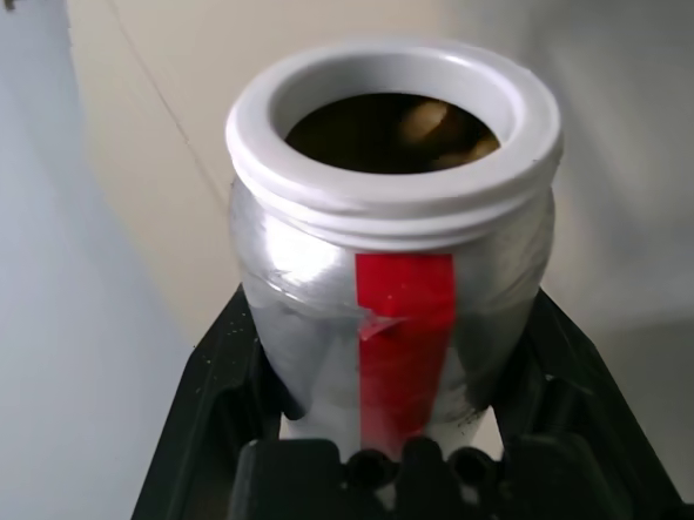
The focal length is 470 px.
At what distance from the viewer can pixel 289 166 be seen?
0.204 feet

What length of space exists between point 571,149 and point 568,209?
0.022m

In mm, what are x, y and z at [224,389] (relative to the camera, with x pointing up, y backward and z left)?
(-22, -79, 21)

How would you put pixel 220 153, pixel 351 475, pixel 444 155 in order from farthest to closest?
pixel 220 153 > pixel 444 155 > pixel 351 475

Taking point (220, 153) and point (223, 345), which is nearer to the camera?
point (223, 345)

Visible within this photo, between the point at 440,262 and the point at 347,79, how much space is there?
0.134 feet

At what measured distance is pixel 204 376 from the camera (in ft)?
0.271

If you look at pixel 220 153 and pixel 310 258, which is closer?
pixel 310 258

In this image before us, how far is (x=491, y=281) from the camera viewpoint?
66 mm

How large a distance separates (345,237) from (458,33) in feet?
0.523

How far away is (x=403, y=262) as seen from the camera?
6.3cm

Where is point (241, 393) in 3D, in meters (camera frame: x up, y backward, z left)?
(-0.023, -0.080, 0.018)

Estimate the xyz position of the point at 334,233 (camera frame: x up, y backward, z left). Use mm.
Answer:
(4, -62, 2)

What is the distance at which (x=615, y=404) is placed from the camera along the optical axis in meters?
0.074

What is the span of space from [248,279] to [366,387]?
0.026 metres

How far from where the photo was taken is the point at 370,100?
0.284ft

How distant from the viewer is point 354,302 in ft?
0.210

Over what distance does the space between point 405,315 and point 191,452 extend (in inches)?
1.54

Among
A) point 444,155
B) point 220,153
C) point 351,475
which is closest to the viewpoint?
point 351,475

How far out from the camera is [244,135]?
6.8 centimetres

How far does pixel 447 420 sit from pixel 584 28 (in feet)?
0.447

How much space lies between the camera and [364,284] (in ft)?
0.207
